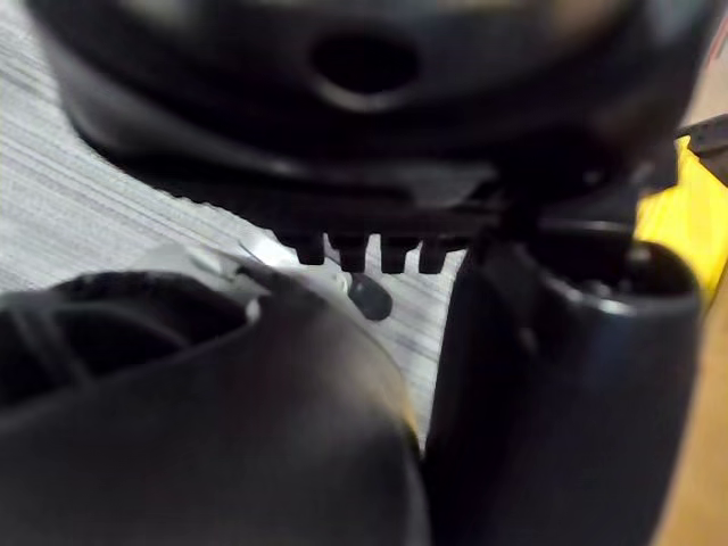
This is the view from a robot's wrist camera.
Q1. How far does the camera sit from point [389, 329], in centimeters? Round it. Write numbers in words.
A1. sixty-seven centimetres

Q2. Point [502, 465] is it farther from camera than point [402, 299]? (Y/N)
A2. N

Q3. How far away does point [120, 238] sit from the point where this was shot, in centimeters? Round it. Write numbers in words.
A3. fifty-three centimetres

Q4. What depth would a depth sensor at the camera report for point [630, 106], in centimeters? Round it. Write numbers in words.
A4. four centimetres

